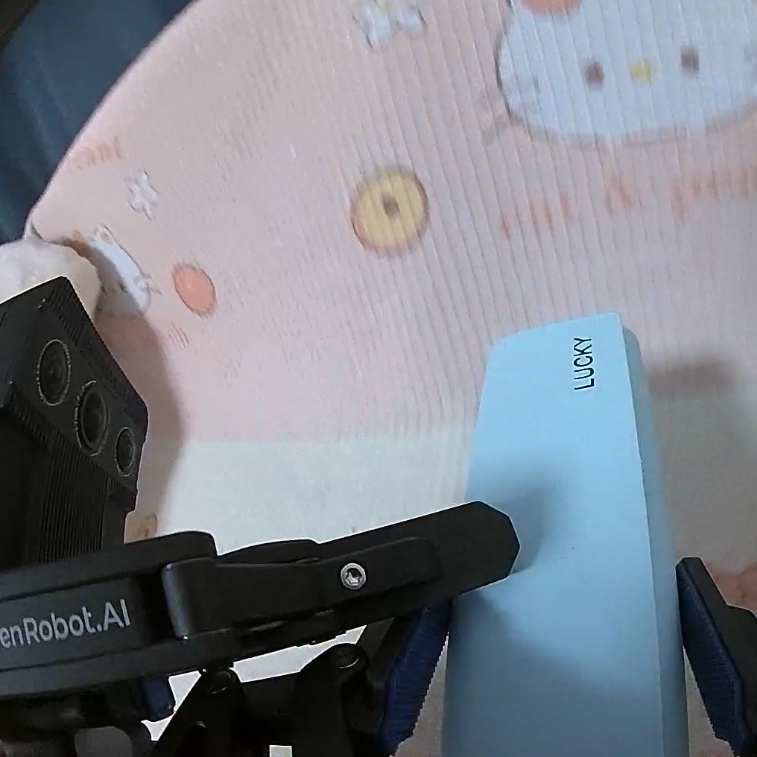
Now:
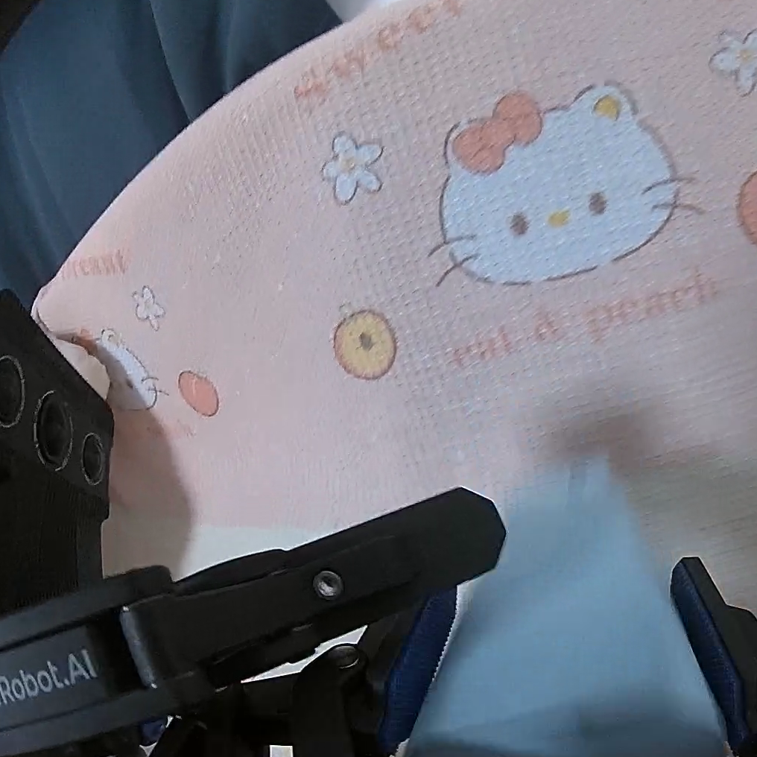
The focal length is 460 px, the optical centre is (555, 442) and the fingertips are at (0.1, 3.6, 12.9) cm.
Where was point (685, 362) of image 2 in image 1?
out of view
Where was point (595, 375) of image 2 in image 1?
[674, 256]
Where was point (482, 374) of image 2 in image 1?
[533, 247]
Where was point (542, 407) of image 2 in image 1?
[605, 292]
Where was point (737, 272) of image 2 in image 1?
out of view
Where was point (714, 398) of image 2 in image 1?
out of view
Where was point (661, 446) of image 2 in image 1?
[743, 351]
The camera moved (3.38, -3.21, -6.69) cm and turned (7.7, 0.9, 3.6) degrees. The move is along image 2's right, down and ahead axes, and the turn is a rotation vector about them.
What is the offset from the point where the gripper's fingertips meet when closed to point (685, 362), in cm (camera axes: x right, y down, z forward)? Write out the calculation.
Match in image 1: out of view, so can't triangulate
Depth by eye ≈ 32.8 cm
Right of the camera ≈ 9.6 cm
Down from the camera ≈ -5.9 cm
From the fingertips = (right, down, depth) - fingertips = (9.6, -5.9, 32.8) - (0.1, 3.6, 12.9) = (9.5, -9.5, 19.9) cm
Between the fingers? no
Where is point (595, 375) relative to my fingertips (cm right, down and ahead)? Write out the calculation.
Match in image 1: (674, 256)
Lens distortion: too large to triangulate
Depth by eye ≈ 35.0 cm
Right of the camera = (x - centre x) * depth / focal length = (595 - 555) * 35.0 / 460 = 3.0 cm
Down from the camera = (y - centre y) * depth / focal length = (375 - 442) * 35.0 / 460 = -5.1 cm
From the fingertips = (right, down, depth) - fingertips = (3.0, -5.1, 35.0) - (0.1, 3.6, 12.9) = (2.9, -8.7, 22.1) cm
Between the fingers? no
